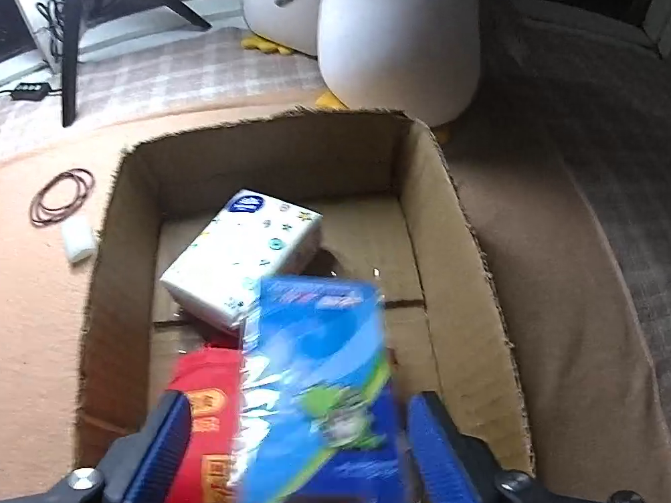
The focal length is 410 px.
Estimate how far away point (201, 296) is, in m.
0.20
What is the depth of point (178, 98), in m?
0.33
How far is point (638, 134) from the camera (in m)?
0.29
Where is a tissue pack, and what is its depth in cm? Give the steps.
Pixel: (261, 235)
Edge pixels: (191, 314), (293, 205)
Size in pixels = √((293 - 191)² + (314 - 205)²) = 149 px
True size ≈ 7.8 cm
Depth = focal length × true size / size in pixels = 410 × 7.8 / 149 = 21.5 cm
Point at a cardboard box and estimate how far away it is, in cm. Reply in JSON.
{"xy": [372, 172], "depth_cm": 24.3}
